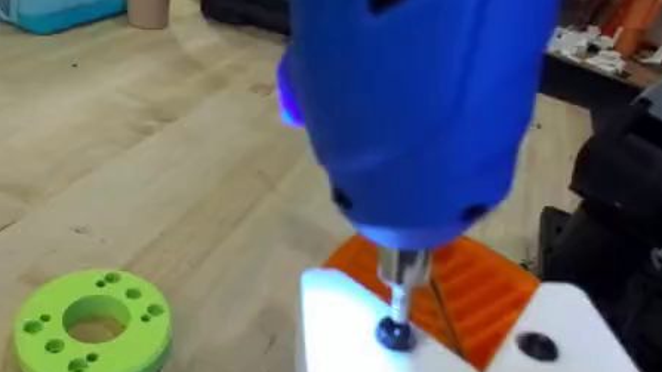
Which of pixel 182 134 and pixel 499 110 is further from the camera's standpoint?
pixel 182 134

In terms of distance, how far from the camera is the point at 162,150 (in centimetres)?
50.4

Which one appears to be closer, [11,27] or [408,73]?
[408,73]

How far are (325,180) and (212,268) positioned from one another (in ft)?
0.586

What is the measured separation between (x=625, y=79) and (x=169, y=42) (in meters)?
0.984

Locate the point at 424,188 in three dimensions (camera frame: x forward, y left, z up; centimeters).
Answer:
(8.7, -1.5, -0.1)

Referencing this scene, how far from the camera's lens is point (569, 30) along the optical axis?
151.3 centimetres

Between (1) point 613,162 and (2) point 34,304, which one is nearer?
(2) point 34,304

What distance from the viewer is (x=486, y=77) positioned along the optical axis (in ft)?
0.257

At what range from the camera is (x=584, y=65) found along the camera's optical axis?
126.3 cm

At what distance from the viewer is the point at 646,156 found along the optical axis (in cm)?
38.7

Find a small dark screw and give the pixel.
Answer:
(396,334)

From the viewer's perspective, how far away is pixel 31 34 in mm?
651

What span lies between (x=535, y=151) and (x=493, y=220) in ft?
0.662

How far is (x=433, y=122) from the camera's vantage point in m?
0.079

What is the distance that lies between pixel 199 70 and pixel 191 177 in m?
0.245

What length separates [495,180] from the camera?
9.2cm

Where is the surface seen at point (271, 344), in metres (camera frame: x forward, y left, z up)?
(0.347, 0.039, -0.103)
